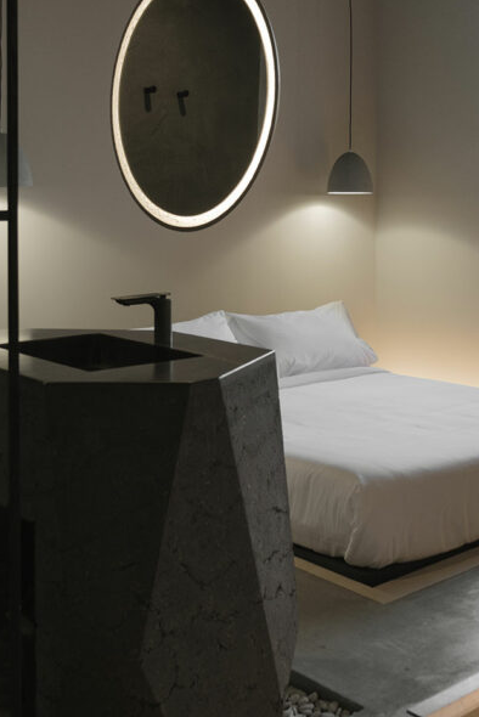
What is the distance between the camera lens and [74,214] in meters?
4.86

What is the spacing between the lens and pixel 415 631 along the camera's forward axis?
293 cm

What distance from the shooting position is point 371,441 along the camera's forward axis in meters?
3.64

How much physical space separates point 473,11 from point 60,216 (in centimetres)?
268

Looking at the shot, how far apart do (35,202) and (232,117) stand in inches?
69.1

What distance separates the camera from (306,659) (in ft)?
9.09

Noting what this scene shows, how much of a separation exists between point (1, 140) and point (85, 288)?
2.84 meters

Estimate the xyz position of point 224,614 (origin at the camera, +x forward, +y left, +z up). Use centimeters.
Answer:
(204, 3, -48)

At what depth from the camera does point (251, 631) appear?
2091mm

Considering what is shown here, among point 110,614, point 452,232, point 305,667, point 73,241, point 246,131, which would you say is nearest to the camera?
point 110,614

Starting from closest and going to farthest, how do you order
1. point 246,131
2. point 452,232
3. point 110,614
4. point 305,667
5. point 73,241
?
point 110,614
point 305,667
point 246,131
point 73,241
point 452,232

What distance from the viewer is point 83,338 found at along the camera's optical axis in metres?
2.53

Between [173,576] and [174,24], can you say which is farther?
[174,24]

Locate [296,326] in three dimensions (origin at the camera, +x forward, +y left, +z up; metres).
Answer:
(5.21, -0.29, 0.17)

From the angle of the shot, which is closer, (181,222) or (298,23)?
(181,222)

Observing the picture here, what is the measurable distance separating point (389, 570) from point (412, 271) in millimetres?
3176

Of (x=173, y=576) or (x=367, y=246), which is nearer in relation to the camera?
(x=173, y=576)

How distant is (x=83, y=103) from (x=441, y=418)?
226 cm

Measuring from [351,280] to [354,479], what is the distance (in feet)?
10.3

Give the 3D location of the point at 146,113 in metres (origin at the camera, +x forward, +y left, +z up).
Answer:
(3.07, 0.29, 0.75)

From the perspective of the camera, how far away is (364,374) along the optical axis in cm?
509

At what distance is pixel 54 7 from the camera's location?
4.65 meters

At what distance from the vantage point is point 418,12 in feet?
19.4
